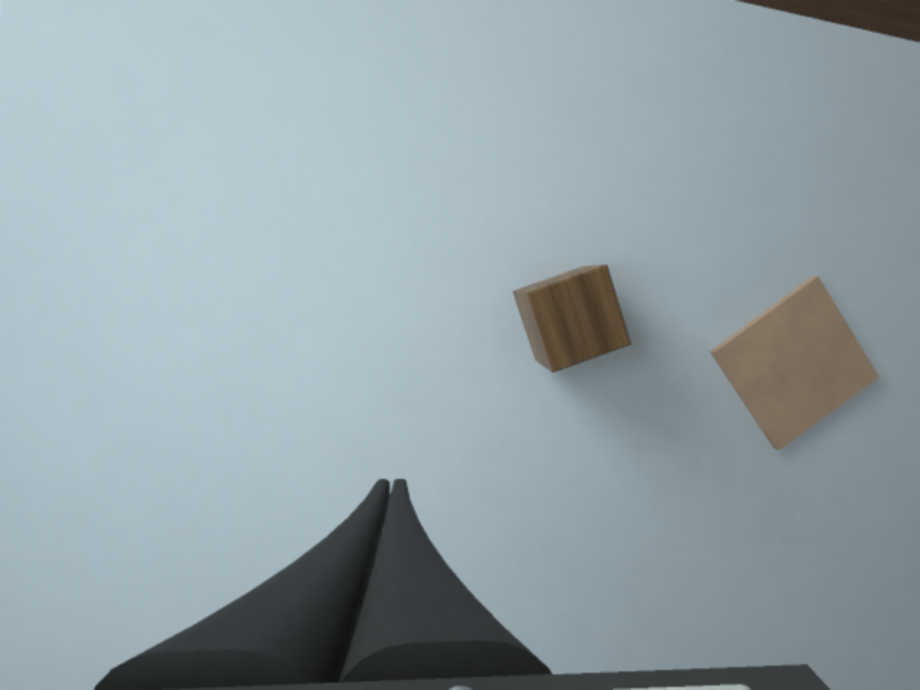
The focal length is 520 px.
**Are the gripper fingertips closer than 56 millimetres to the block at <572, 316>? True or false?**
false

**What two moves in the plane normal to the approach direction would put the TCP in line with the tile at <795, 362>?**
212 millimetres to the right, 11 millimetres up

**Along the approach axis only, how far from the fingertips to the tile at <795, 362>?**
139 millimetres

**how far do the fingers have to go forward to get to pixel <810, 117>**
146 millimetres

